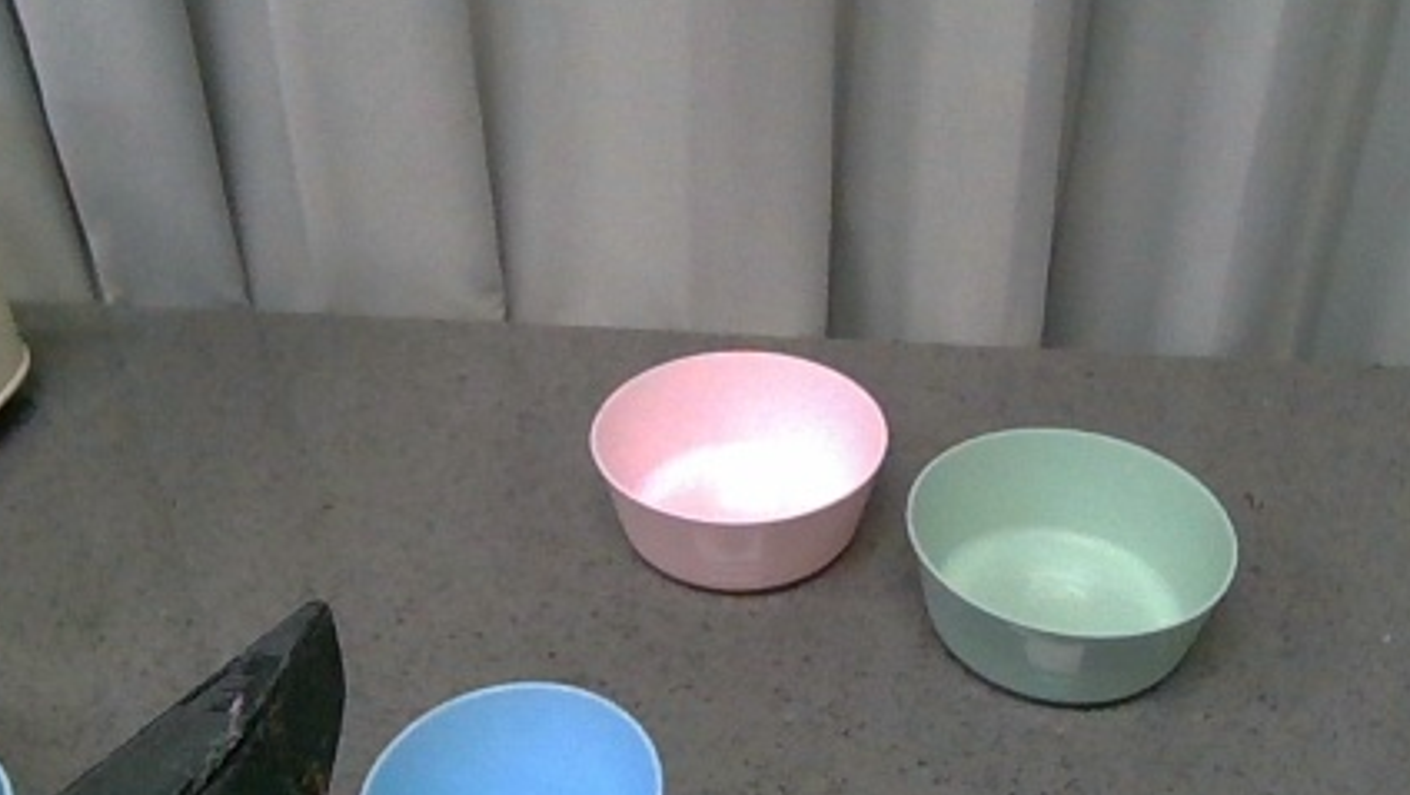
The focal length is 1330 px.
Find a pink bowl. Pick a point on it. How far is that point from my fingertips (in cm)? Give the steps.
Where the fingertips would meet: pixel (854, 639), depth ≈ 10.0 cm
Pink bowl: pixel (736, 460), depth ≈ 58.7 cm
Ahead = object depth − fingertip depth = 58.7 − 10.0 = 48.7 cm
Right of the fingertips ≈ -1.4 cm
Down from the fingertips ≈ 3.0 cm
Straight-line distance = √(ahead² + right² + down²) = √(48.7² + (-1.4)² + 3.0²) = 48.8 cm
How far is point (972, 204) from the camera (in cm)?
65.3
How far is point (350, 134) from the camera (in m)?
0.646
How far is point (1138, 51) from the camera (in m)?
0.635
